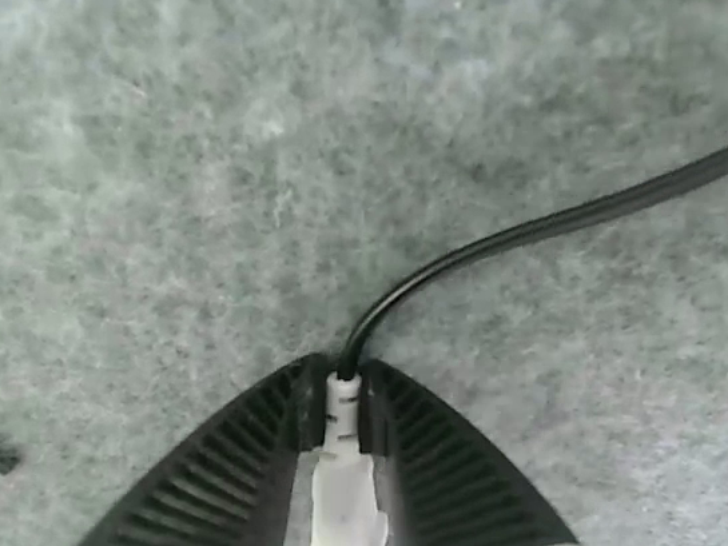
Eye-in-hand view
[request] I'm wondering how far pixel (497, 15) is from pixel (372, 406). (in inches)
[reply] 3
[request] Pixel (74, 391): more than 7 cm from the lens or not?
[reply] yes
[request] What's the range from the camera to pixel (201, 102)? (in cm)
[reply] 10
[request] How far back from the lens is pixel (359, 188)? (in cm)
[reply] 11
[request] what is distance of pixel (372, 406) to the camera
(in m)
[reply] 0.11
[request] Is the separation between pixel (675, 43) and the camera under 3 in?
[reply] no
